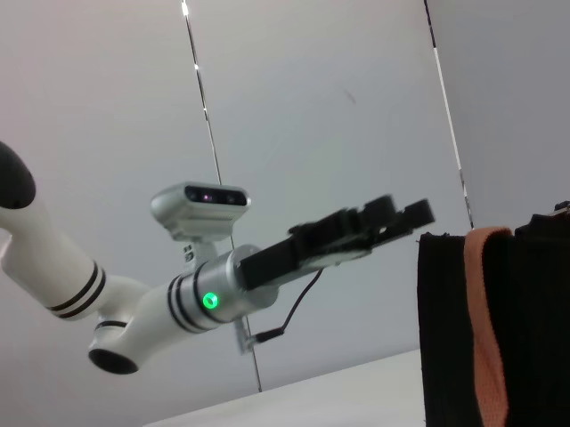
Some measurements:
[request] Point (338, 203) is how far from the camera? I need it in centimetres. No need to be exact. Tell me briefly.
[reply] Estimated at 85 cm.
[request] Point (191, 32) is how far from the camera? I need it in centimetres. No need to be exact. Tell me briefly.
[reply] Estimated at 83 cm.
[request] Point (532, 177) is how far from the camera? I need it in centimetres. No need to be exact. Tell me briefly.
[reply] Estimated at 77 cm.
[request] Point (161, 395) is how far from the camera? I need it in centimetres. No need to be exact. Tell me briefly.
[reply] Estimated at 80 cm.
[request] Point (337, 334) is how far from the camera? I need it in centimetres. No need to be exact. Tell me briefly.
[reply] Estimated at 85 cm.
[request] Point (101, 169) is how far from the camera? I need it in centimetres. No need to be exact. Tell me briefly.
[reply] Estimated at 79 cm.
